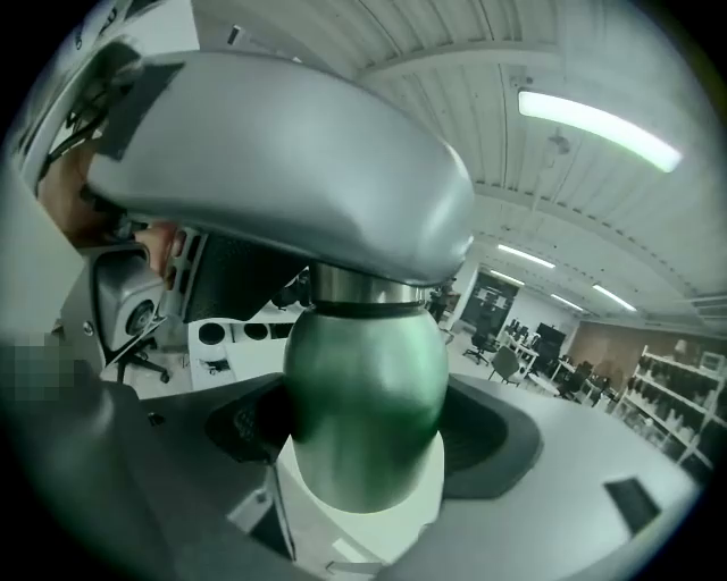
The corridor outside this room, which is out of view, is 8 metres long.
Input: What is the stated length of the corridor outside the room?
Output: 8 metres
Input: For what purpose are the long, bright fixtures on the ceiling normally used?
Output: They are normally used to illuminate the room.
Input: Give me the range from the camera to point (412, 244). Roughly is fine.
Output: 52 millimeters
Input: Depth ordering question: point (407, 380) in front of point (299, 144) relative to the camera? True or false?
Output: false
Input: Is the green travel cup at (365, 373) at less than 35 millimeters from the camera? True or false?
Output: false
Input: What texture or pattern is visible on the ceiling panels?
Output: The ceiling panels have a ribbed pattern of parallel lines.
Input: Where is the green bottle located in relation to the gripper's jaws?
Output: The green bottle is between the gripper's grey jaws.
